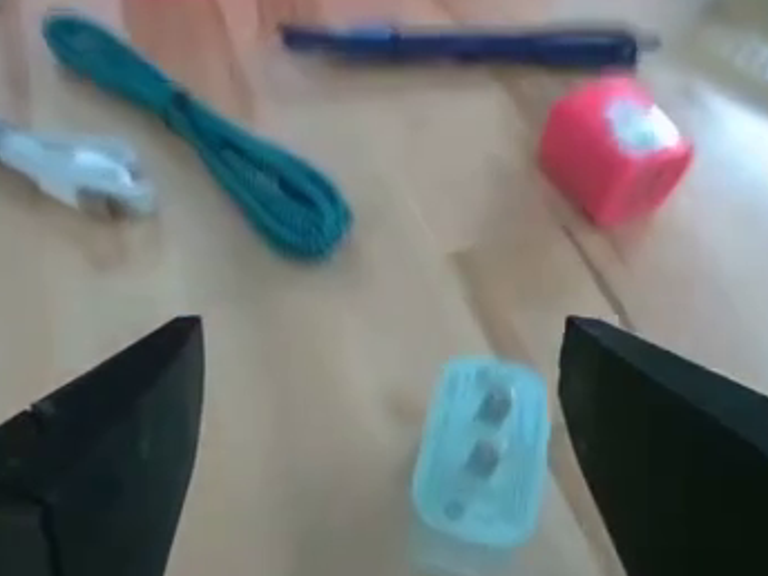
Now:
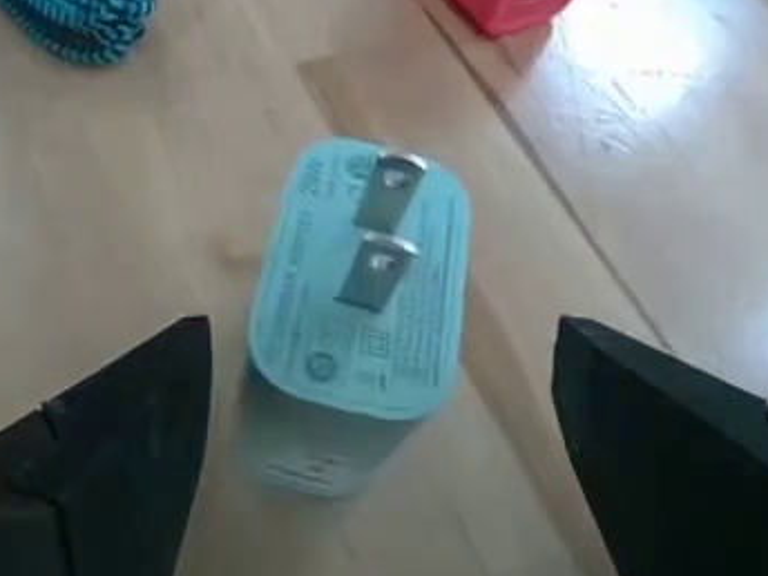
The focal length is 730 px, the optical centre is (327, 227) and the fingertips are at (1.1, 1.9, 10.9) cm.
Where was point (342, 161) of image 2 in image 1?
[470, 376]
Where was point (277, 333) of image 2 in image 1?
[429, 488]
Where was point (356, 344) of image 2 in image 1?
[475, 497]
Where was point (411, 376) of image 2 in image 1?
[507, 519]
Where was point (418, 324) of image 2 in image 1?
[513, 487]
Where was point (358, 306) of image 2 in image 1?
[476, 474]
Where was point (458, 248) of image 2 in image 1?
[542, 436]
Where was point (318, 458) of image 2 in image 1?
[453, 565]
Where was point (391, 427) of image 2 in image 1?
[494, 550]
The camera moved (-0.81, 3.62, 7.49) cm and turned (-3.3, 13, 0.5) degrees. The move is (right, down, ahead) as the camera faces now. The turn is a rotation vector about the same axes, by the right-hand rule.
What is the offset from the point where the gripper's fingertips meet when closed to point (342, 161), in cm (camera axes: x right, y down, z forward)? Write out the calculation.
In image 1: (470, 376)
Lens distortion: small
With the camera's turn undone = (470, 376) rotated by (3.3, -13, -0.5) degrees = (303, 330)
Parallax in y = 330 - 161 = 169 px
Pixels from centre = 330 - 227 = 103 px
Depth = (focal length × move down - pixels from centre × move ahead) / parallax = (730 × 3.62 - 103 × 7.49) / 169 = (2642.6 - 771.47) / 169 = 1871.13 / 169 = 11.1 cm
Right of the camera = (x - centre x) × depth / focal length = (342 - 327) × 11.1 / 730 = 0.2 cm
Down from the camera = (y - centre y) × depth / focal length = (161 - 227) × 11.1 / 730 = -1.0 cm
From the fingertips = (right, down, depth) - fingertips = (0.2, -1.0, 11.1) - (1.1, 1.9, 10.9) = (-0.9, -2.9, 0.2) cm
Would the fingertips close on that exact spot? no
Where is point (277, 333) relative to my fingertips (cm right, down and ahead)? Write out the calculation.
In image 1: (429, 488)
Lens distortion: small
With the camera's turn undone = (429, 488) rotated by (3.3, -13, -0.5) degrees = (264, 440)
Parallax in y = 440 - 333 = 107 px
Pixels from centre = 440 - 227 = 213 px
Depth = (focal length × move down - pixels from centre × move ahead) / parallax = (730 × 3.62 - 213 × 7.49) / 107 = (2642.6 - 1595.37) / 107 = 1047.23 / 107 = 9.8 cm
Right of the camera = (x - centre x) × depth / focal length = (277 - 327) × 9.8 / 730 = -0.7 cm
Down from the camera = (y - centre y) × depth / focal length = (333 - 227) × 9.8 / 730 = 1.4 cm
From the fingertips = (right, down, depth) - fingertips = (-0.7, 1.4, 9.8) - (1.1, 1.9, 10.9) = (-1.8, -0.5, -1.1) cm
Would the fingertips close on that exact spot? yes
